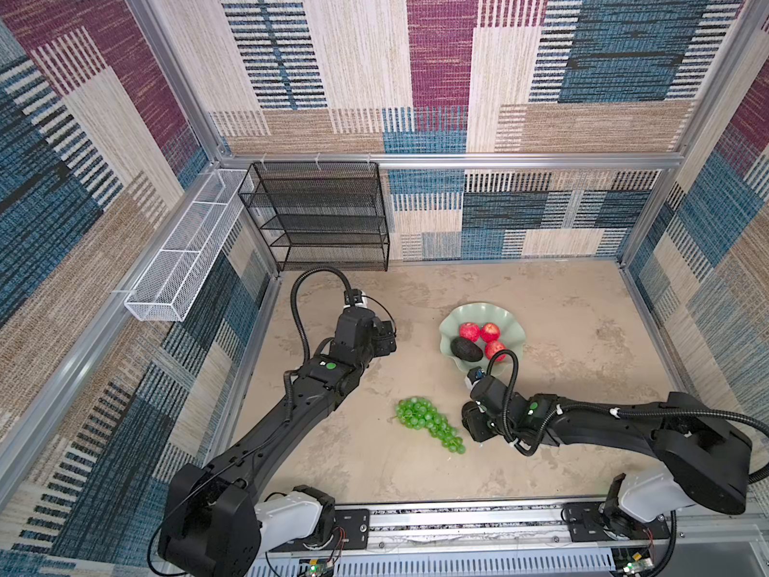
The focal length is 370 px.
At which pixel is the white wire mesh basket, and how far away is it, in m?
(165, 292), 0.713 m
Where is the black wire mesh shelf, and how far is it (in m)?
(311, 216), 1.121 m
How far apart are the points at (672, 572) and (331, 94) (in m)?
1.223
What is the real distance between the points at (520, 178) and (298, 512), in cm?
94.6
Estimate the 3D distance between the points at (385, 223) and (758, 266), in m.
0.901
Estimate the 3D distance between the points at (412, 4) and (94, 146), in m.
0.623
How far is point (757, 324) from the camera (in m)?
0.760
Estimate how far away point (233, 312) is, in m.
1.026
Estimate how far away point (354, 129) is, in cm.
91.5
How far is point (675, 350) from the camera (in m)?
1.035
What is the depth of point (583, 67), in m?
0.810
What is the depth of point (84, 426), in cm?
59.2
